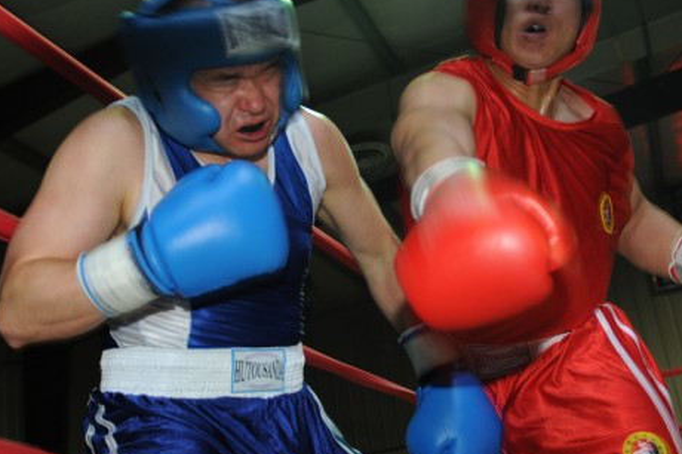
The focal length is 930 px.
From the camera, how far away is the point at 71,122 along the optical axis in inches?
291

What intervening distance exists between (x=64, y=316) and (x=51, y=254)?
10 cm

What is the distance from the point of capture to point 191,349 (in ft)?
4.58

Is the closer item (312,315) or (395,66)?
(395,66)

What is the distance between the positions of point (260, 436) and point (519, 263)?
508 millimetres

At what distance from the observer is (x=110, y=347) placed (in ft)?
4.71

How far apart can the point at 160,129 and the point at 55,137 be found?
645cm

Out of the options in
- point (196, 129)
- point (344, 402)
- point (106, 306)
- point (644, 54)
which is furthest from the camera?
point (344, 402)

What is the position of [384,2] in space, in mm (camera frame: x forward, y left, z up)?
(6837, -323, 1659)

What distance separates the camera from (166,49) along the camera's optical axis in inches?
54.3

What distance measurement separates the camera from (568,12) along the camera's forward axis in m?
1.84

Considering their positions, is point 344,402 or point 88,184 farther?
point 344,402

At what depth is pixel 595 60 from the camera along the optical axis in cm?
733

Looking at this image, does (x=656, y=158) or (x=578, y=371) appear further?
(x=656, y=158)

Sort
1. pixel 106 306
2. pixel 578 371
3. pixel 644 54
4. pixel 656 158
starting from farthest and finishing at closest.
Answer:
pixel 656 158 → pixel 644 54 → pixel 578 371 → pixel 106 306

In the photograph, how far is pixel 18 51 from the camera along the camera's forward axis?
6221 mm

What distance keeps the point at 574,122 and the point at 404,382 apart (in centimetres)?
1075

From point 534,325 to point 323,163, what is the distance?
0.53m

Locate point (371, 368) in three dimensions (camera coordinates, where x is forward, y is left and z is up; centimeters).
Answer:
(1266, -41, -193)

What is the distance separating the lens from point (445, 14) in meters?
7.16

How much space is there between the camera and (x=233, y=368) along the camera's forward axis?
1408 mm

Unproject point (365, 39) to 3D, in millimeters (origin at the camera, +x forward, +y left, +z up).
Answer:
(7273, -192, 1474)

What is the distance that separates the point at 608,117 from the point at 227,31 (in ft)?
3.26
